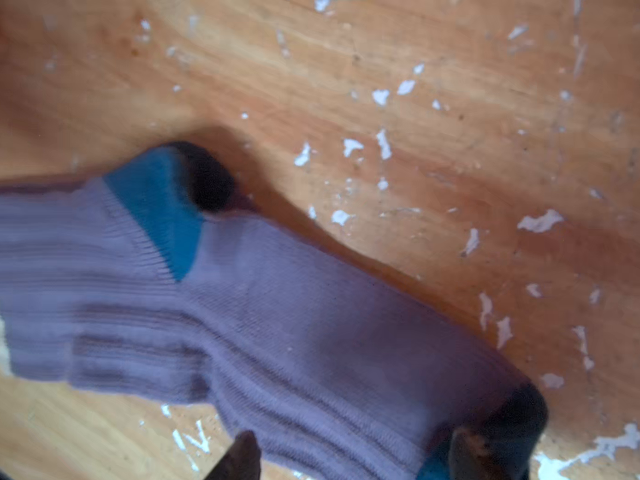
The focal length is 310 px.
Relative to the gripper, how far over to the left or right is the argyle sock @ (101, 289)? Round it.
Left: 11 cm.
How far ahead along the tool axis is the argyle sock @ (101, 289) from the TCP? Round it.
6 cm.
